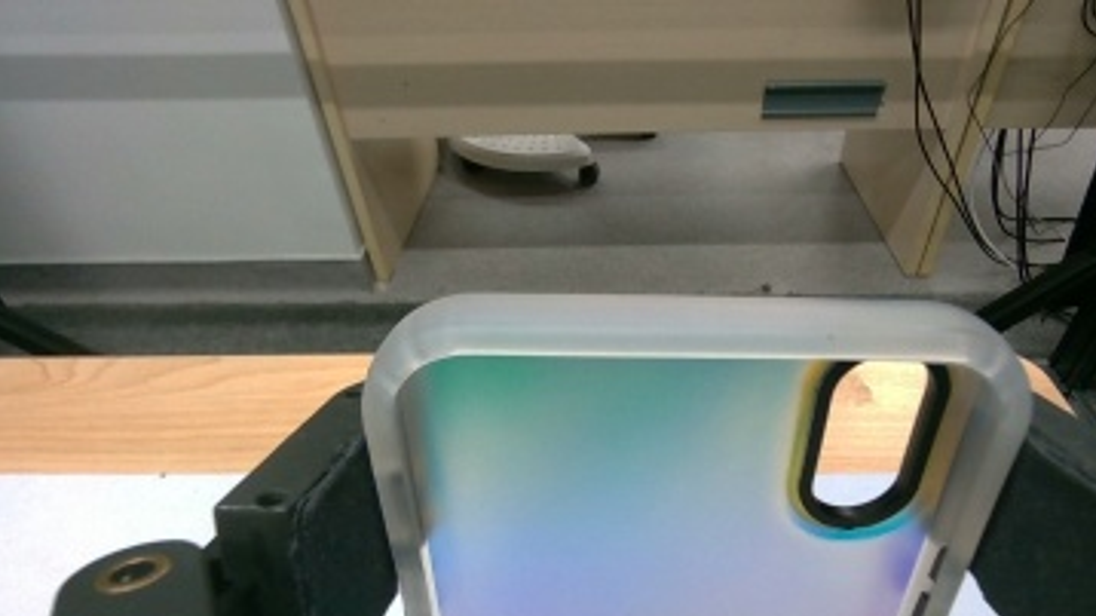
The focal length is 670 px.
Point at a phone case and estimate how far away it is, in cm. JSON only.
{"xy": [647, 596], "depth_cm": 8.6}
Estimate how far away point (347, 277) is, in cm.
144.6
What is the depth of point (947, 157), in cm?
126.6
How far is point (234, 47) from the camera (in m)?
1.128
